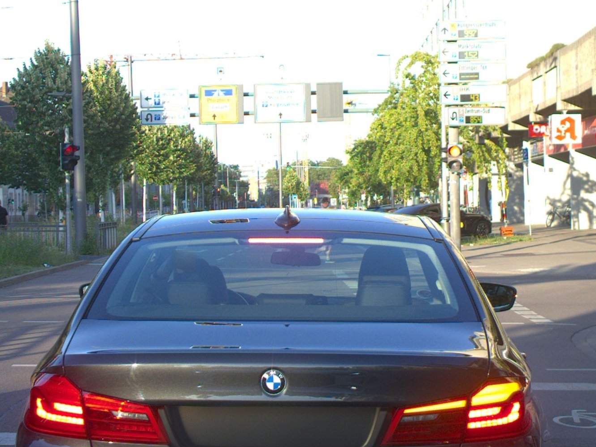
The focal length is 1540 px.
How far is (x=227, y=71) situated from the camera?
7734 centimetres

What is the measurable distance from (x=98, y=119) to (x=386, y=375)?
47793 millimetres

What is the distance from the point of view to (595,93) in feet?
182

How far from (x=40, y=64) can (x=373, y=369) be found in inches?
1902

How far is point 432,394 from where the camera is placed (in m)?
4.52

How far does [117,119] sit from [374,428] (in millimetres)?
57842

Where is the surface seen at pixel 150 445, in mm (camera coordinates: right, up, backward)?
(-448, -668, -4652)

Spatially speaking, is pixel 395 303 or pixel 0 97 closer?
pixel 395 303

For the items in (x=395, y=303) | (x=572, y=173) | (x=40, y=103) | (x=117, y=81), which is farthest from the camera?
(x=572, y=173)

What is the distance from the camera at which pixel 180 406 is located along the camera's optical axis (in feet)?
14.6

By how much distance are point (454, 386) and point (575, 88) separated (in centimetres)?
5196

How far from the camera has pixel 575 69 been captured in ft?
181

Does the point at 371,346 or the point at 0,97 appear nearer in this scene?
the point at 371,346

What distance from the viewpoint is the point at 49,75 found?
51.3 meters

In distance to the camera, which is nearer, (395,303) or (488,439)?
(488,439)

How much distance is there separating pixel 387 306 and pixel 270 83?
70.5 m

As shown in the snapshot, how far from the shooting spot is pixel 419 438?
15.0ft

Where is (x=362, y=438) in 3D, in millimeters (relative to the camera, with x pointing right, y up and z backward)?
(190, -629, -4532)

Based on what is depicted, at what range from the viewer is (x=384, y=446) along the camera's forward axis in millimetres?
4506

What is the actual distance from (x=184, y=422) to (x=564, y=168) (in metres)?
66.4

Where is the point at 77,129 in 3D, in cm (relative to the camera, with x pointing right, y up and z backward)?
(-738, 311, -5120)

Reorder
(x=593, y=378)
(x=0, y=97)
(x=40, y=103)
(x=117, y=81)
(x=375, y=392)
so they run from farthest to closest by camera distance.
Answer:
(x=117, y=81)
(x=40, y=103)
(x=0, y=97)
(x=593, y=378)
(x=375, y=392)

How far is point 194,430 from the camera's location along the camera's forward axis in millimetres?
4513
